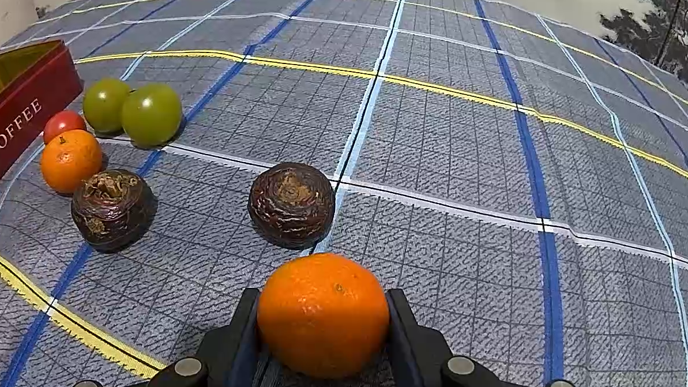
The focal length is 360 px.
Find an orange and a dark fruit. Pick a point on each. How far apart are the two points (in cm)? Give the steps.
Orange: pixel (322, 307), depth ≈ 9.5 cm
Dark fruit: pixel (290, 203), depth ≈ 13.4 cm
Difference across the image ≈ 3.1 cm
Depth difference = 13.4 − 9.5 = 3.9 cm
Total distance = √(difference across the image² + depth difference²) = √(3.1² + 3.9²) = 5.0 cm
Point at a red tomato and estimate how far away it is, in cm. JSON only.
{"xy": [66, 120], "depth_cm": 17.3}
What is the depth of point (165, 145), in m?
0.188
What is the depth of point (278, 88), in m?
0.226
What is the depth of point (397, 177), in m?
0.171
